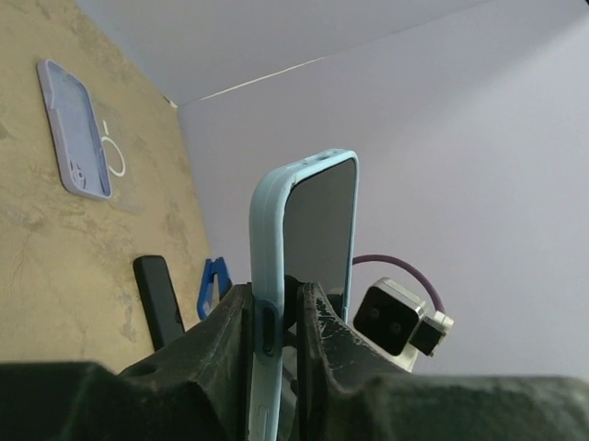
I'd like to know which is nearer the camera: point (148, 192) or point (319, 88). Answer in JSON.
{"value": "point (148, 192)"}
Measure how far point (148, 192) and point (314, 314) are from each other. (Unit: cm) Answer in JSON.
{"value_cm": 54.4}
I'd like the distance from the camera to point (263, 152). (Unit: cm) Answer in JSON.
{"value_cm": 85.8}
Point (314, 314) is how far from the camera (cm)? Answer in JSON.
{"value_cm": 10.6}
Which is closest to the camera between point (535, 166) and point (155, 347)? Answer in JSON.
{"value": "point (155, 347)"}
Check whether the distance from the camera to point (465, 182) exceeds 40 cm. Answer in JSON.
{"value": true}
